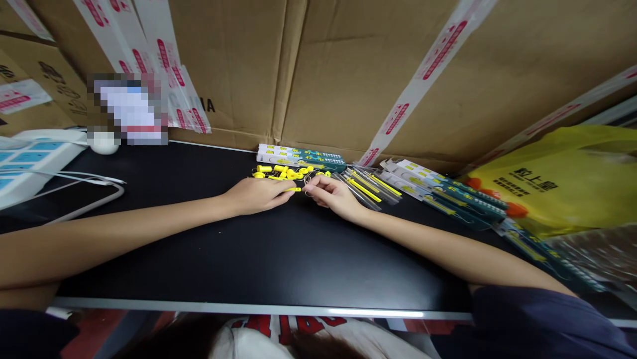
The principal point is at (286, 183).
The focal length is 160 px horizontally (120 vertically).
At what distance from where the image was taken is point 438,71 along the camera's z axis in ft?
0.917

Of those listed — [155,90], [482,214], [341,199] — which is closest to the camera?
[341,199]

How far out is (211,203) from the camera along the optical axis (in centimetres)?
23.6

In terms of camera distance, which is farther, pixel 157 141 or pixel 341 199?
pixel 157 141

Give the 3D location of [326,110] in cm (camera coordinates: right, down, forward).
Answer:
(8.4, -20.2, 34.0)

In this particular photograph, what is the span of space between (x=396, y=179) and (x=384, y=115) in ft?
0.644

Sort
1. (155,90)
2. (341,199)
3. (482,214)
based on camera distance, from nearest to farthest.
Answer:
1. (341,199)
2. (482,214)
3. (155,90)

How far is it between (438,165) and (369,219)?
0.392m

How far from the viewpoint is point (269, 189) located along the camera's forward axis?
0.824ft

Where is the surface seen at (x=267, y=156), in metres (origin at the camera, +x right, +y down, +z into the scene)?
(-0.045, -0.085, 0.385)

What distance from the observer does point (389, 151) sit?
1.397 feet

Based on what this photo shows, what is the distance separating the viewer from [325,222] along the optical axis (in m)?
0.271

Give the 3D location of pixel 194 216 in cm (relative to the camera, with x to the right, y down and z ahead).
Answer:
(-12.4, 6.0, 22.1)

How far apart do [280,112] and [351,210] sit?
0.298 metres

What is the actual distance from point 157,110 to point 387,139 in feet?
1.788

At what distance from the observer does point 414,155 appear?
1.435ft

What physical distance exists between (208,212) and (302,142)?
30.6cm

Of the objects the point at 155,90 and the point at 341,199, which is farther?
the point at 155,90

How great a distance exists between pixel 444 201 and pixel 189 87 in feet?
1.986

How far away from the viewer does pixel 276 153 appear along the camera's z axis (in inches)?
15.24

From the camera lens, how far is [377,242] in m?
0.268

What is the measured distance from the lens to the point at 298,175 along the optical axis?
36.8 centimetres
